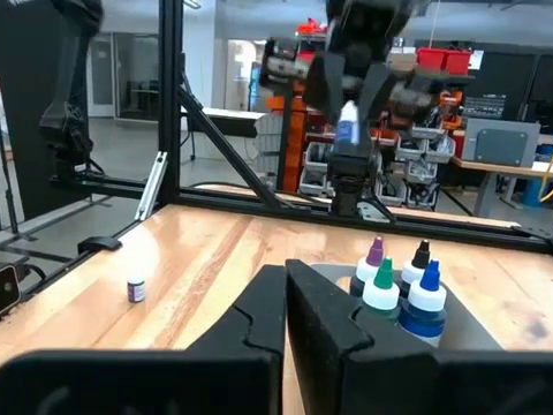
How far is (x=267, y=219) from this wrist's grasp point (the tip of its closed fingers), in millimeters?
622

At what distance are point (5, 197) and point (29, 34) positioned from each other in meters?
1.051

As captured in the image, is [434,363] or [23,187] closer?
[434,363]

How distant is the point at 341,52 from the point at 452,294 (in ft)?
0.860

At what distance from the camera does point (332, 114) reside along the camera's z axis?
35.4 centimetres

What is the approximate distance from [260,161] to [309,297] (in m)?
2.774

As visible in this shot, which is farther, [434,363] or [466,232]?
[466,232]

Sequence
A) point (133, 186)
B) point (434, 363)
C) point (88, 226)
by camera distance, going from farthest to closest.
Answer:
point (88, 226) → point (133, 186) → point (434, 363)

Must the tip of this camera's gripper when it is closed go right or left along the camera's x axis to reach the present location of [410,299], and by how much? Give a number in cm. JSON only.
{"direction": "right", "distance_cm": 10.7}

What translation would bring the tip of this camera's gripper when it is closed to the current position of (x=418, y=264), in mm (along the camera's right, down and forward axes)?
(124, 32, 232)

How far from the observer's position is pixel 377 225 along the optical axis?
0.721 metres

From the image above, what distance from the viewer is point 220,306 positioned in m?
0.431

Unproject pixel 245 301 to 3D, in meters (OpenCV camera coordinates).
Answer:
(-0.006, 0.019, 0.076)

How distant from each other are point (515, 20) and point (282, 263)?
4.821 metres

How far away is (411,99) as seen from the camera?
1.338ft

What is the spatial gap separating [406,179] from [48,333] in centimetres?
211.6

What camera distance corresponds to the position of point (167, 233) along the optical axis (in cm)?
61.6

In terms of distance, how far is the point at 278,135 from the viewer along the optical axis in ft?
8.859

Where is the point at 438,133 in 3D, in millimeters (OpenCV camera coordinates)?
(891, -412, 2129)

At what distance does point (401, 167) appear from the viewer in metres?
2.231

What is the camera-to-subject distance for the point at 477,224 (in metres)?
0.760

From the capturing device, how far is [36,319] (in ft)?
1.204

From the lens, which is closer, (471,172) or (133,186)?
(133,186)

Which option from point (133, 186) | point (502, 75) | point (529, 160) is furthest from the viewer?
point (502, 75)

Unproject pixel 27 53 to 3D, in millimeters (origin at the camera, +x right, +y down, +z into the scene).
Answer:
(-1584, -977, 2233)

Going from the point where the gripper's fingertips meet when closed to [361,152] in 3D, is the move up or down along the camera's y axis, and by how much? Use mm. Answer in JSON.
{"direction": "up", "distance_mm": 117}

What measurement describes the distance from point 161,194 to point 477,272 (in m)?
0.575
